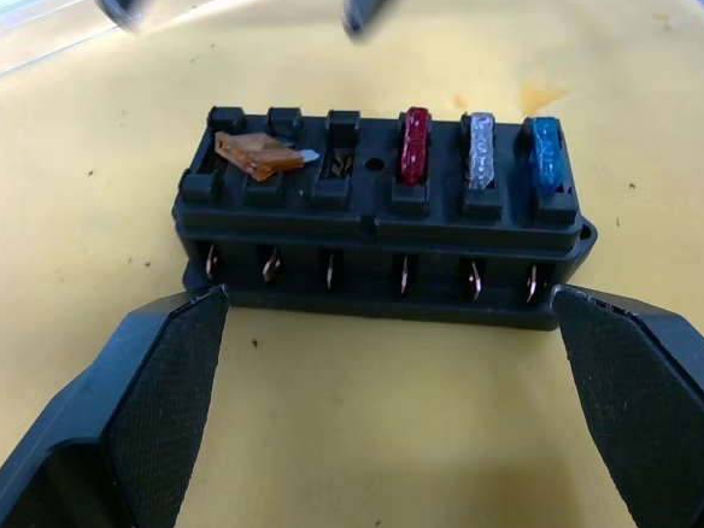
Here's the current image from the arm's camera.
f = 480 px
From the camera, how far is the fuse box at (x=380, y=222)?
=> 10.5cm
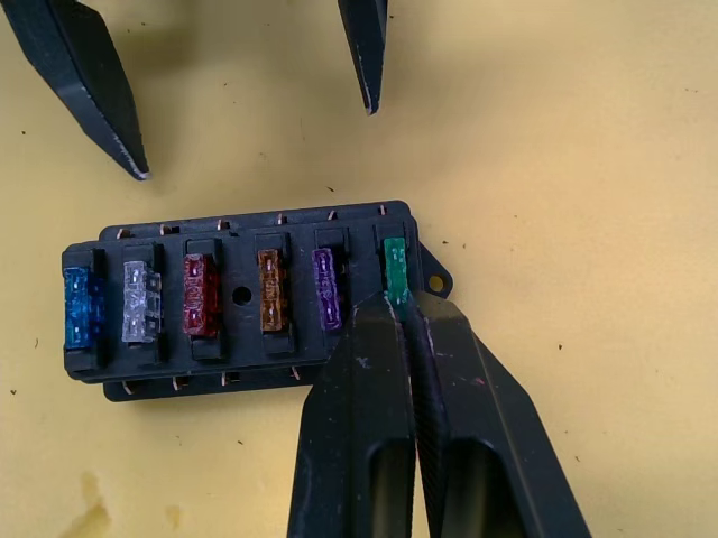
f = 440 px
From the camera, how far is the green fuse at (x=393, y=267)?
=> 10.4cm
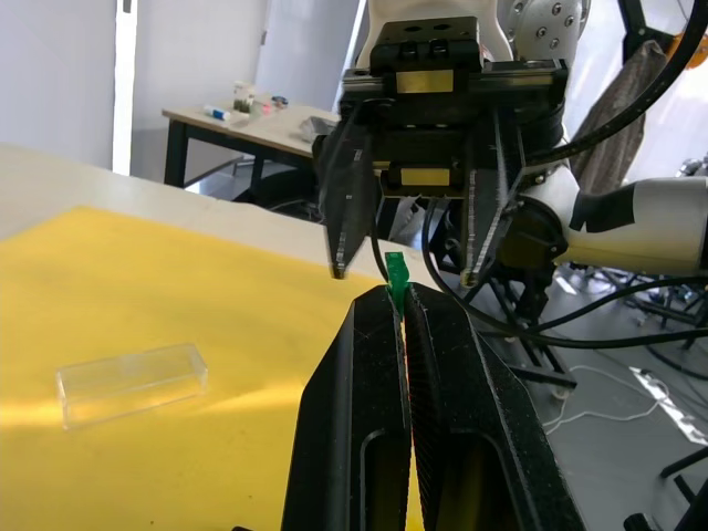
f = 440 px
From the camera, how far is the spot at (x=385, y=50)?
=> 15.7cm
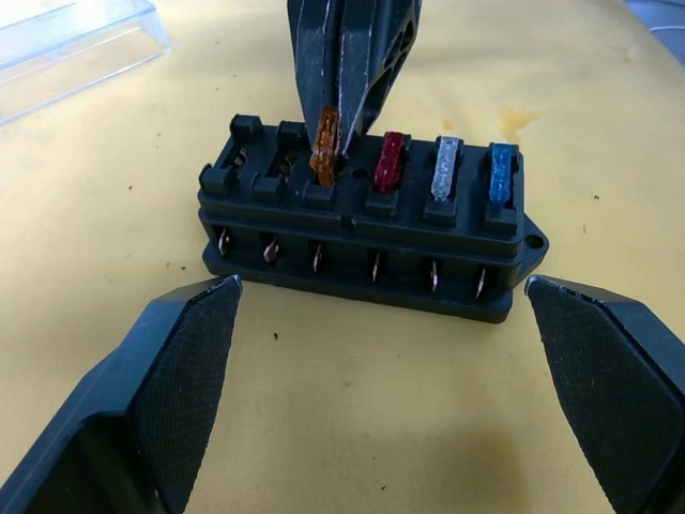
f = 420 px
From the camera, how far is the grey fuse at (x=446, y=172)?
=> 11.5cm
